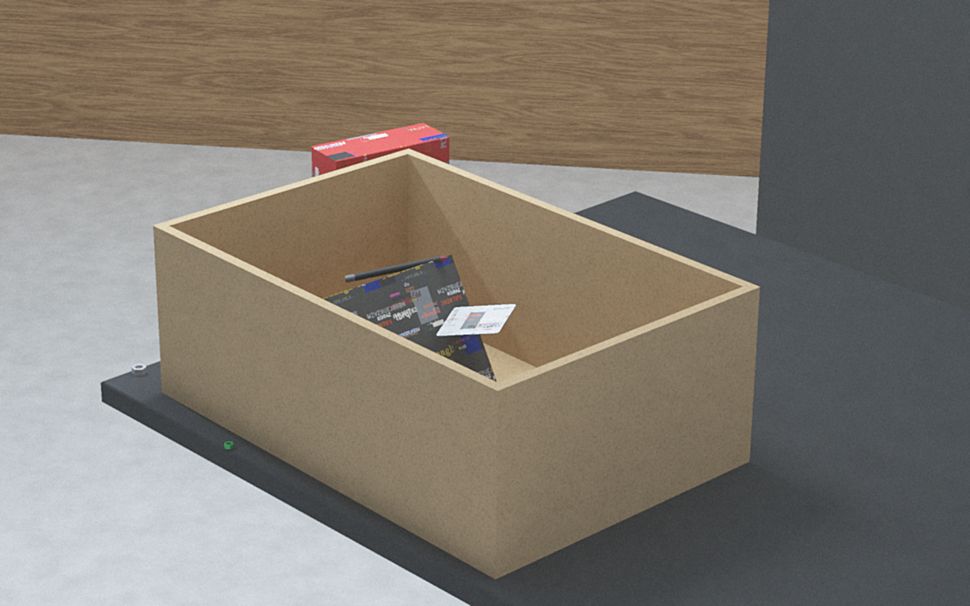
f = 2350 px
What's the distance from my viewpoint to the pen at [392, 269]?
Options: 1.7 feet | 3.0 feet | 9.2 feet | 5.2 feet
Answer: 9.2 feet
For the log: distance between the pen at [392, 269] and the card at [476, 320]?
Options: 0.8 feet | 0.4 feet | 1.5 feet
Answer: 0.4 feet
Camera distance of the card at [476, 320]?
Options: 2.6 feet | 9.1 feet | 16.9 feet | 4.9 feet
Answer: 9.1 feet
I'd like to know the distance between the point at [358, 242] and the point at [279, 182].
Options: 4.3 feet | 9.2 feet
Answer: 9.2 feet
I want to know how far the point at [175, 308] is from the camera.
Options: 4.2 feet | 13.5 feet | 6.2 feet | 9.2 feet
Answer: 9.2 feet
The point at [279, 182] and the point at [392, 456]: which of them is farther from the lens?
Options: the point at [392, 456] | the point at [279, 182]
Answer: the point at [279, 182]
